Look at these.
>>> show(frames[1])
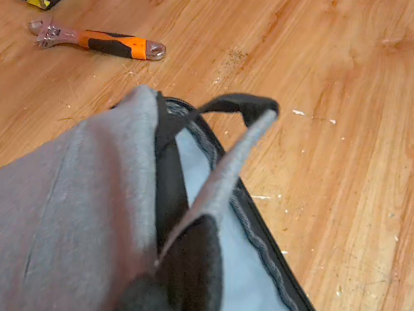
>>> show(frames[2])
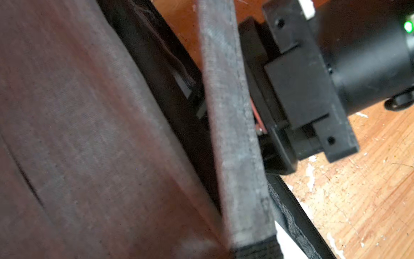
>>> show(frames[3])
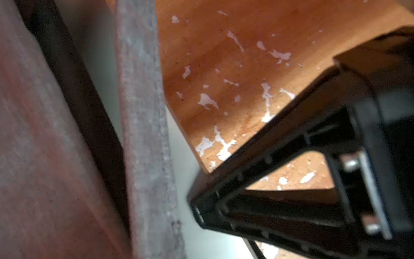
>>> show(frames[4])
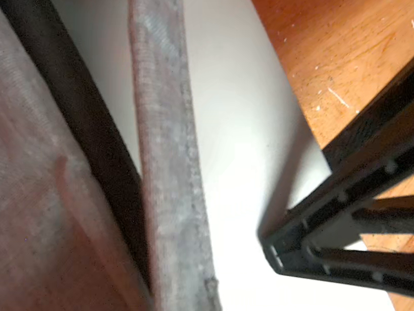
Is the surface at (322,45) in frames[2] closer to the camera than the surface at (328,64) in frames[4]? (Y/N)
Y
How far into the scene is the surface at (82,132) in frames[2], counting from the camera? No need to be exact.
12 centimetres
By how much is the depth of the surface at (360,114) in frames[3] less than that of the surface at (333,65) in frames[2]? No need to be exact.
2 centimetres
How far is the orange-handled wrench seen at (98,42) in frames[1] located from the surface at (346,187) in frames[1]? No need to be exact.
33 centimetres
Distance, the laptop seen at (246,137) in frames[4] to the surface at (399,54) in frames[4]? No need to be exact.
23 centimetres
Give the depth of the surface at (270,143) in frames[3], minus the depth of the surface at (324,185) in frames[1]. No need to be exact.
-25 centimetres
